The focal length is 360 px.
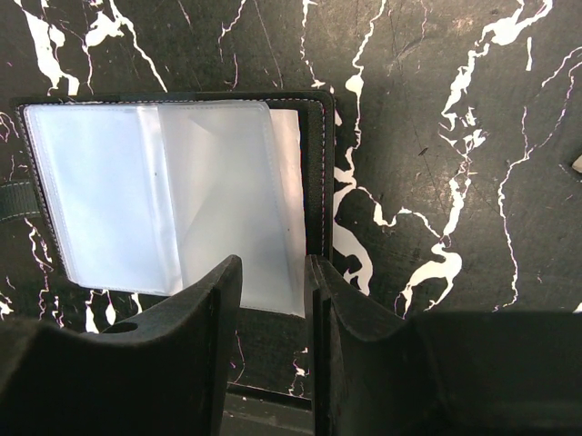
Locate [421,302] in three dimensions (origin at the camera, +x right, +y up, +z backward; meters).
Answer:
(0.064, -0.040, -0.175)

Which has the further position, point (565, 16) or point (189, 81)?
point (189, 81)

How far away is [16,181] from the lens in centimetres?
19.2

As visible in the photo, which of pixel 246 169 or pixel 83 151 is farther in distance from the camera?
pixel 83 151

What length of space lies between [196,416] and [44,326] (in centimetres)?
5.0

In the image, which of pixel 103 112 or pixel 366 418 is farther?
pixel 103 112

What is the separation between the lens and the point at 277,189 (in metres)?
0.145

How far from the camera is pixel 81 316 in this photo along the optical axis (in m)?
0.221

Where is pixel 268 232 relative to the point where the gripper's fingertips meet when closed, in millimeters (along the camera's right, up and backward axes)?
(-2, 12, -7)

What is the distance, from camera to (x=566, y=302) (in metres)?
0.162

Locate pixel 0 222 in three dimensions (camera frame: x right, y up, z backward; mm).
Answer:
(-155, 0, -188)

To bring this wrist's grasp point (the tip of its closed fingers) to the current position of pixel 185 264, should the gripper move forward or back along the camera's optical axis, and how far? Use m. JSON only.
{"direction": "forward", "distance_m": 0.030}

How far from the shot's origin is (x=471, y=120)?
14.2cm

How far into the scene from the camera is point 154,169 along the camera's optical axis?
16.3 centimetres

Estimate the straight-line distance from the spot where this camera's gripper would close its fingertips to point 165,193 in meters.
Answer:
0.061

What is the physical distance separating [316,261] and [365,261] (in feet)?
0.155

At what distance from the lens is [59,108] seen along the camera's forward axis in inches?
6.31

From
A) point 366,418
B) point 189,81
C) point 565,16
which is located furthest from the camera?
point 189,81

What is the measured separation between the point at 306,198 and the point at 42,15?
0.469 ft

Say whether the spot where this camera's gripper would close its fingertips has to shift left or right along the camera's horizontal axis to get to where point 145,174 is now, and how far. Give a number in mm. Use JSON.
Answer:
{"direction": "left", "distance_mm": 60}

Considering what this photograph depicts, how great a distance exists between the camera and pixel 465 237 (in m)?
0.159

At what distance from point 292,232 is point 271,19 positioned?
0.086 meters

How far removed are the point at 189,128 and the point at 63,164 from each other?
72mm

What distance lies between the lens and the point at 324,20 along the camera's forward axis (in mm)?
138

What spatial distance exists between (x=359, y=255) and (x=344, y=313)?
0.091 m

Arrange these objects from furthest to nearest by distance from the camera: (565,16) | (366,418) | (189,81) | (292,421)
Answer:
(292,421) → (189,81) → (565,16) → (366,418)

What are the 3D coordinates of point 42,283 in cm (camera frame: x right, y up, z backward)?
(-15.3, -3.8, -21.7)
